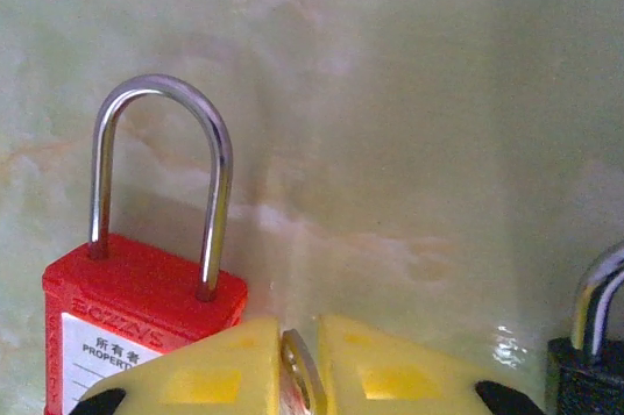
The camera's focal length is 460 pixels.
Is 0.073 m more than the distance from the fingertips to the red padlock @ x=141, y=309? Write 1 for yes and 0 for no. 1
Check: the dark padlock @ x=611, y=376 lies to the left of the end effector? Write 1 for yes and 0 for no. 0
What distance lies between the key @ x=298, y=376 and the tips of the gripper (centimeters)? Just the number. 1.1
